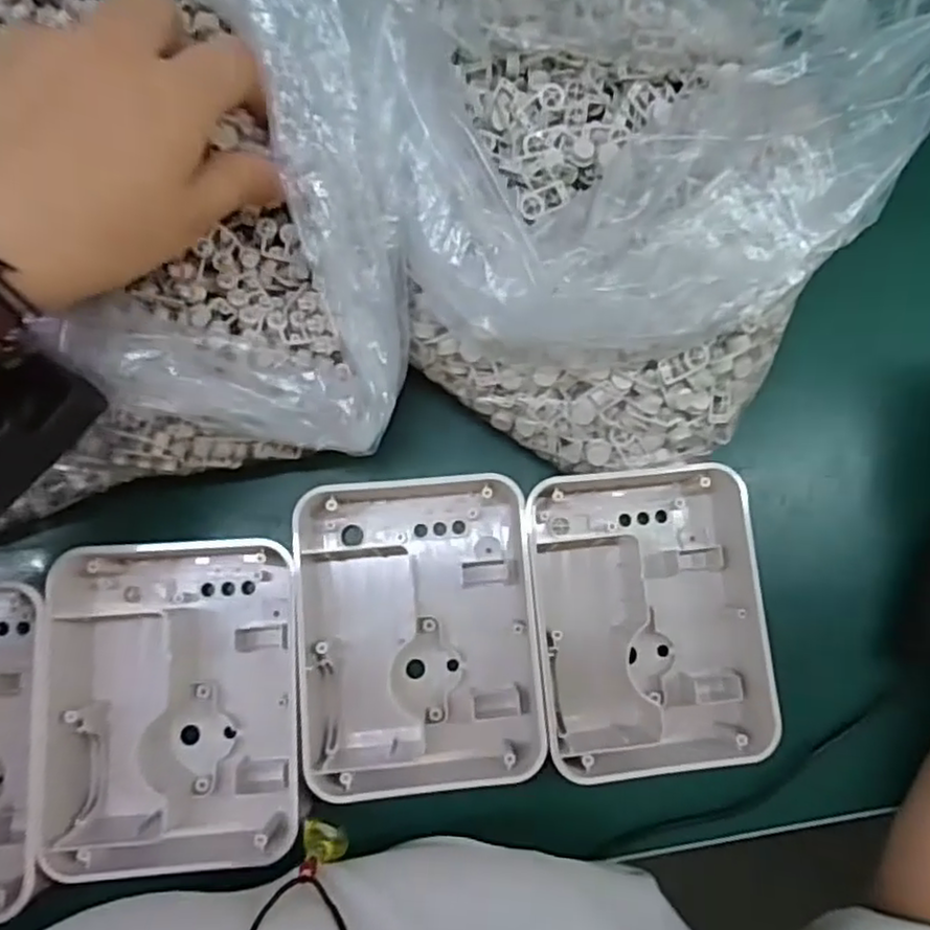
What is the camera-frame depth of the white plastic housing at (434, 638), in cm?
31.4
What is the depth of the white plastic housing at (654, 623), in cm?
32.4
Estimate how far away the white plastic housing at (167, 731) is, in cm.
30.1
